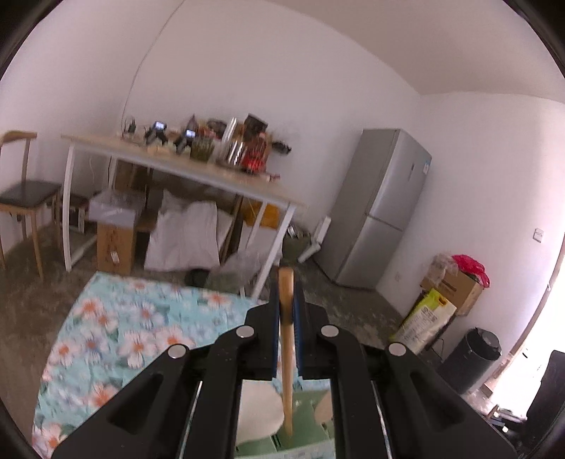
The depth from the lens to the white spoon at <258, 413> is 13.9 cm.
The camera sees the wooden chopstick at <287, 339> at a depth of 10.5 cm.
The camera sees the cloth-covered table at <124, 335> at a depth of 24.9 cm.
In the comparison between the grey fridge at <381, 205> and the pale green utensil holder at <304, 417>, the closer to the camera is the pale green utensil holder.
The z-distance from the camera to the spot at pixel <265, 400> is 14.2 cm.
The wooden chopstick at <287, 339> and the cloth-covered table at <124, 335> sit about 30.9 cm from each other.
